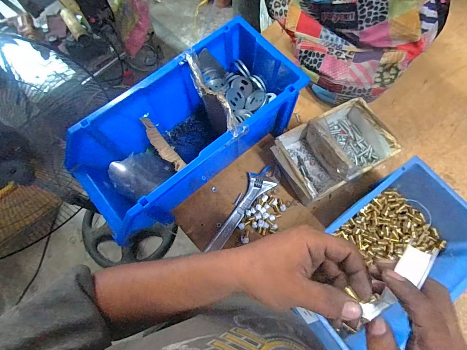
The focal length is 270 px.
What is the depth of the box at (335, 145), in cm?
57.5
